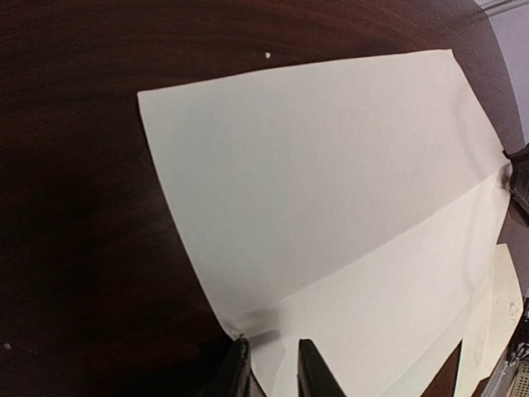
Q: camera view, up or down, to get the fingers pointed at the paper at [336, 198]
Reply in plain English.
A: Up in the wrist-cam view.
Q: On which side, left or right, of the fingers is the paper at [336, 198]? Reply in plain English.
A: Right, I think.
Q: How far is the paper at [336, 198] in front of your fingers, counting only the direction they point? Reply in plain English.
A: Around 0.046 m forward.
